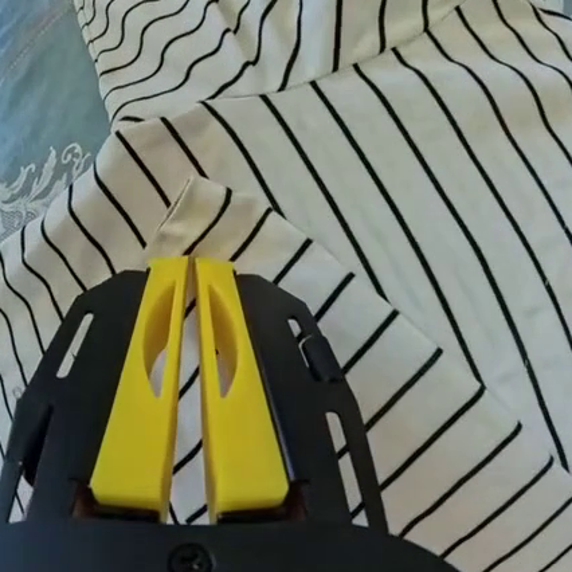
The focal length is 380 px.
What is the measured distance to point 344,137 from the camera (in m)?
0.163

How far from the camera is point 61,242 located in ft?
0.564

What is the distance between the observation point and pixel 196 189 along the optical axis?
16.2 centimetres

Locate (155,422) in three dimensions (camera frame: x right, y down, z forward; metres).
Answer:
(-0.025, 0.027, 0.068)

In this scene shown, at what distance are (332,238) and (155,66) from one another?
0.466ft

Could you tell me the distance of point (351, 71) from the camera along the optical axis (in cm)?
16.6

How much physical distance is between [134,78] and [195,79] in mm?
43

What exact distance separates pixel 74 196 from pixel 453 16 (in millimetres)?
218

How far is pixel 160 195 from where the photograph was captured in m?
0.168

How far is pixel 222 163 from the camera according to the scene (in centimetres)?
16.8

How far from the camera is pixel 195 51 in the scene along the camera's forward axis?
0.179 meters

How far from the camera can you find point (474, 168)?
0.152 m

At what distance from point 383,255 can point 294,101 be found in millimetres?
83

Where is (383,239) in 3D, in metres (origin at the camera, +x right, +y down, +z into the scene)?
(0.041, -0.019, 0.156)

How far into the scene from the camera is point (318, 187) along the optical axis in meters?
0.163

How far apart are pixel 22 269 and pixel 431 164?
219 millimetres

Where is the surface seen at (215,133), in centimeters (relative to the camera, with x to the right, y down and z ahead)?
(-3.1, -7.3, 16.8)

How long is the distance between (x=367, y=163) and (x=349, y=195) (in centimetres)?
1.7
